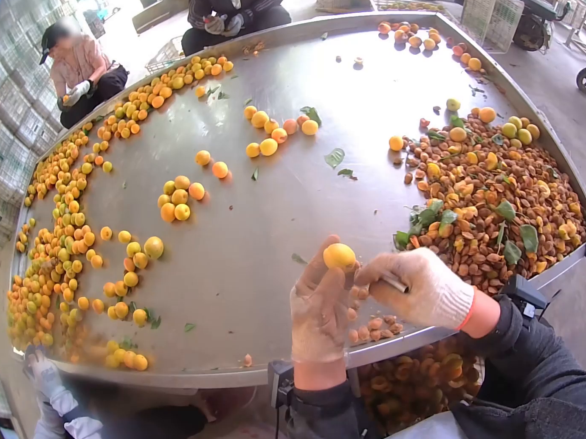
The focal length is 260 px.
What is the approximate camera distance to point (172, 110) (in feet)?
2.57

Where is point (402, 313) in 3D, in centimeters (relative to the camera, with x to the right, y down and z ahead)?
(11.2, 10.0, 24.3)

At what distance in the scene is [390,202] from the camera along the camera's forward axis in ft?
1.64

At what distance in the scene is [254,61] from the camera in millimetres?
812

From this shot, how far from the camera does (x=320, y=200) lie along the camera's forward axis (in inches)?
21.29

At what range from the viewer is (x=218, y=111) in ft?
2.36

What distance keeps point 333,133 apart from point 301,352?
49.2cm

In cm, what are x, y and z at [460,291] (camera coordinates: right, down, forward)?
(17.0, 7.7, 22.2)

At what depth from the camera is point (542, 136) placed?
19.27 inches

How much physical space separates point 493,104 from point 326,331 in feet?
2.63

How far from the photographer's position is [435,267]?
0.24 meters

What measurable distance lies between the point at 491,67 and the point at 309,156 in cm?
73.7

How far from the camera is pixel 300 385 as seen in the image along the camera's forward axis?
27.4 centimetres

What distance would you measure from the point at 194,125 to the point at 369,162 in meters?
0.52

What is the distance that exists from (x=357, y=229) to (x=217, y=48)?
88.4 cm

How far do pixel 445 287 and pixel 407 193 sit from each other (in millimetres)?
317

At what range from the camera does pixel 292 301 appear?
297mm

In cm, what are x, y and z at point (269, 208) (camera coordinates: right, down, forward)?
(-5.1, -2.4, 56.5)
